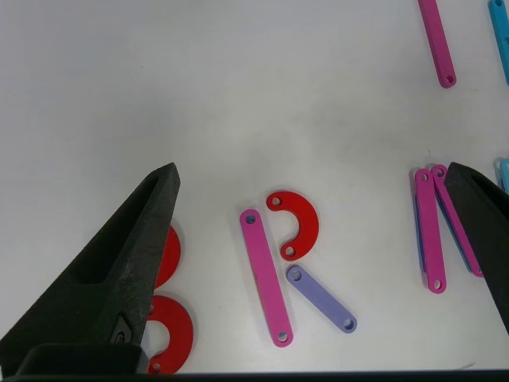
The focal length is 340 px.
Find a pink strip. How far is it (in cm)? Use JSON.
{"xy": [250, 218], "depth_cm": 33.0}
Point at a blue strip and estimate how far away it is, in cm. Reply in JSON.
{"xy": [507, 35], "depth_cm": 41.7}
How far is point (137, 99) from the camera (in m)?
0.329
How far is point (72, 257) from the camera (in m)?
0.301
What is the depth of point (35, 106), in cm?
31.2
